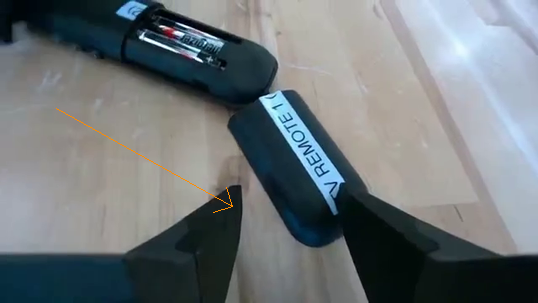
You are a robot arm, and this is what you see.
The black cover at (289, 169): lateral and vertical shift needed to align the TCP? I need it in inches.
left: 0.1, up: 0.5
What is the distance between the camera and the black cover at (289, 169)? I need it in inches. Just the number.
4.2
